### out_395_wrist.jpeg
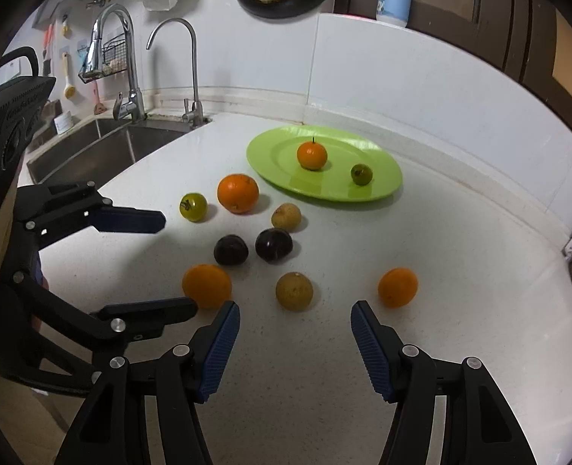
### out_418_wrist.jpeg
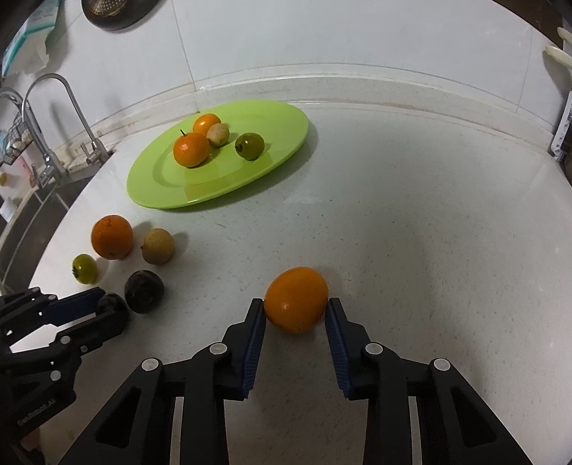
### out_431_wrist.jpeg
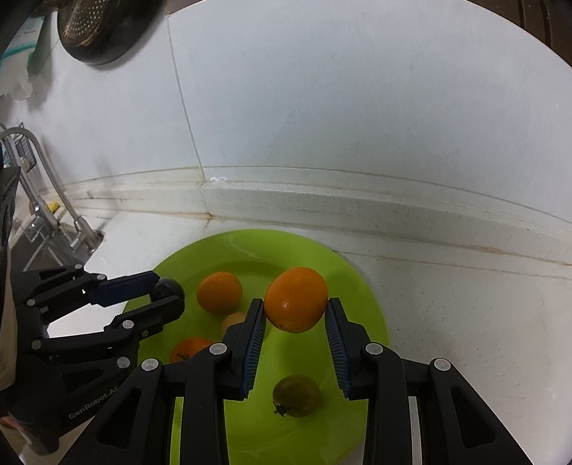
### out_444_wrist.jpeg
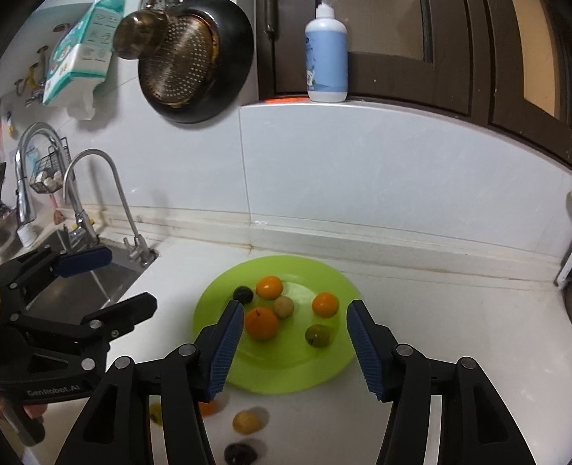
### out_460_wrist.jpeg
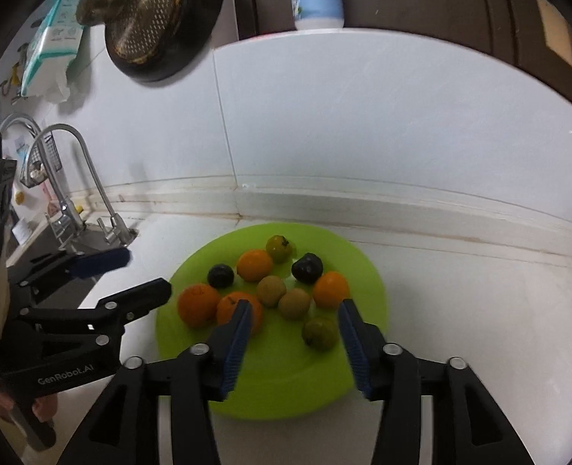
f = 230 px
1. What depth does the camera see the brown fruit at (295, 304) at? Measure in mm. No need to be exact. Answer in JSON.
{"estimate_mm": 188}
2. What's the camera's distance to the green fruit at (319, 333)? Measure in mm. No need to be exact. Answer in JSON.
{"estimate_mm": 160}
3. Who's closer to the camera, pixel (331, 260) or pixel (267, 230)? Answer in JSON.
{"estimate": "pixel (331, 260)"}
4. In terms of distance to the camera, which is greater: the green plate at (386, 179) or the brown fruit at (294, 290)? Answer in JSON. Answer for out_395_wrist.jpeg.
{"estimate": "green plate"}
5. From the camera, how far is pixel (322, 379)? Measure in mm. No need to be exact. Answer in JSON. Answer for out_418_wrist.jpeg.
{"estimate_mm": 102}
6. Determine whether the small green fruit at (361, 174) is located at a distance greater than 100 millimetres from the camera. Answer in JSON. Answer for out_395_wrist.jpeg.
{"estimate": true}
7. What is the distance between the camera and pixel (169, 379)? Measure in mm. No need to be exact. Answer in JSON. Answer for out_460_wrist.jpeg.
{"estimate_mm": 63}
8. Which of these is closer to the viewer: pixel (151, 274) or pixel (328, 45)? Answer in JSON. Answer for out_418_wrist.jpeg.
{"estimate": "pixel (151, 274)"}
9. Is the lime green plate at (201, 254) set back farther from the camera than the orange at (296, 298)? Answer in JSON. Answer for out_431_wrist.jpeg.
{"estimate": true}
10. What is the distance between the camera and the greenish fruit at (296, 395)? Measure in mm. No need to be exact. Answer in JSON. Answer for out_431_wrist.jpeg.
{"estimate_mm": 108}
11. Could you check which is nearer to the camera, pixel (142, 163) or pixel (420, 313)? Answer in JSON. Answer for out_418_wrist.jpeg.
{"estimate": "pixel (420, 313)"}
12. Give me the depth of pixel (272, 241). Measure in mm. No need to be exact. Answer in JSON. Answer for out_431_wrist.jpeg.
{"estimate_mm": 212}
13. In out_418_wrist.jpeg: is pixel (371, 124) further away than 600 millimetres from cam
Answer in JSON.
{"estimate": false}
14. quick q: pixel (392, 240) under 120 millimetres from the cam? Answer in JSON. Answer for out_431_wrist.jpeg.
{"estimate": false}
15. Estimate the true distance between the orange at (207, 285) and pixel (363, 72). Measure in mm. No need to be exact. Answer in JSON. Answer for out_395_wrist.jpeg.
{"estimate_mm": 420}
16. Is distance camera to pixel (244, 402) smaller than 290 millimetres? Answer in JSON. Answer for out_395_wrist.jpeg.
{"estimate": true}
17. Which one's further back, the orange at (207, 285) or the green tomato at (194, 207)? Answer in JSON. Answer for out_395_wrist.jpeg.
{"estimate": "green tomato"}
